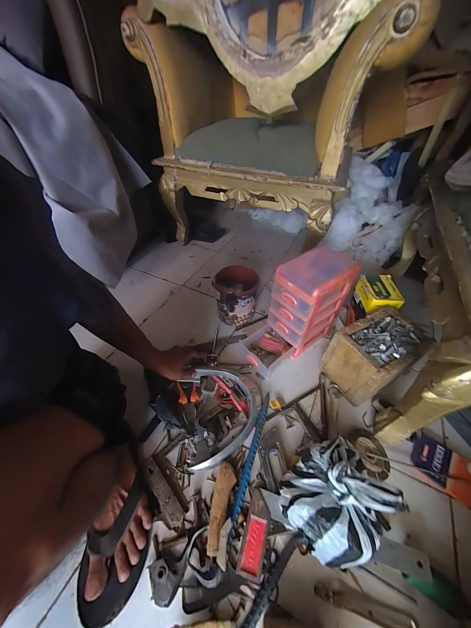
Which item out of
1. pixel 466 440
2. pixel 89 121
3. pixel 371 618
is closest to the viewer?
pixel 371 618

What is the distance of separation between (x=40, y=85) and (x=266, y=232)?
97.9 centimetres

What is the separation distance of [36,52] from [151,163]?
33.9 centimetres

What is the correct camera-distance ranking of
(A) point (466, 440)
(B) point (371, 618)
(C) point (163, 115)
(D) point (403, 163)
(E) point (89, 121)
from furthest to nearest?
(D) point (403, 163)
(C) point (163, 115)
(E) point (89, 121)
(A) point (466, 440)
(B) point (371, 618)

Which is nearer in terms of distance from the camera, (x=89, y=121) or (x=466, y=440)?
(x=466, y=440)

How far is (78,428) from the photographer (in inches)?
10.15

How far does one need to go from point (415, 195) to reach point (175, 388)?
1.224 meters

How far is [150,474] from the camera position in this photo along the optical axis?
0.485 m

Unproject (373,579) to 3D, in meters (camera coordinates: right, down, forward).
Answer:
(0.238, 0.456, 0.394)

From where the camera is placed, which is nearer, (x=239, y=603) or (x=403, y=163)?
(x=239, y=603)

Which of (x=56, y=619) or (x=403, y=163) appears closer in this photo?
(x=56, y=619)

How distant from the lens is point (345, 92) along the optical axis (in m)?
0.592

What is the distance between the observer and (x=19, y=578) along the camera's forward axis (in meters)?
0.147

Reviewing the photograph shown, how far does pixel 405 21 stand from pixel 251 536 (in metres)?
1.061

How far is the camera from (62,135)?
1.798ft

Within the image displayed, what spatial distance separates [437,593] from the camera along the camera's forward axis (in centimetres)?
36.2

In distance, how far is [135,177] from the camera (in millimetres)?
806

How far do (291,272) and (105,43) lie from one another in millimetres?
784

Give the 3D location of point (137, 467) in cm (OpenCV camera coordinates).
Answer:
(-21.0, 33.0, 49.3)

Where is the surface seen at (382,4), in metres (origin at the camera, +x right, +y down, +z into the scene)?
(0.321, -0.677, 0.502)

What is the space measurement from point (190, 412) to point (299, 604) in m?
0.380

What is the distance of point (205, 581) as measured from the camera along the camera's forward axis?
367mm

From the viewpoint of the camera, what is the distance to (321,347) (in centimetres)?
73.7
